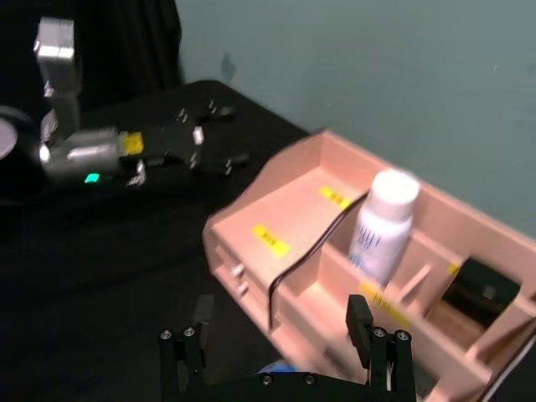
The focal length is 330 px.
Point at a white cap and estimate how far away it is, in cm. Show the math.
Pixel: (394, 193)
Edges: (385, 218), (401, 171)
Span in pixels = √((401 − 385)² + (218 − 171)²) = 50 px
Real span ≈ 4.0 cm
Distance from the camera = focal length × real span ÷ span in pixels = 330 × 4.0 ÷ 50 = 26.4 cm
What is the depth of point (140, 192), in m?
0.540
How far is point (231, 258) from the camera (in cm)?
36.4
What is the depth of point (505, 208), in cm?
43.4
